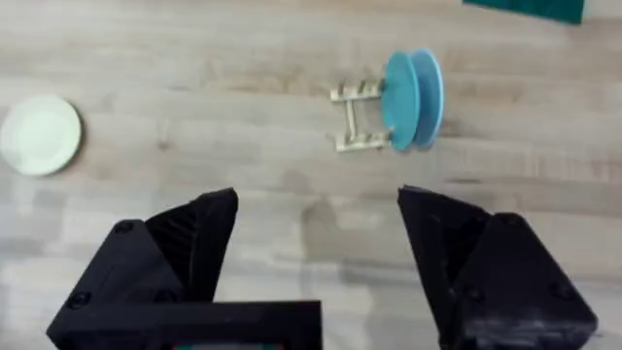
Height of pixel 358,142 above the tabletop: 0.016 m
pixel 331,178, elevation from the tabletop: 0.000 m
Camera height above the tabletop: 0.472 m
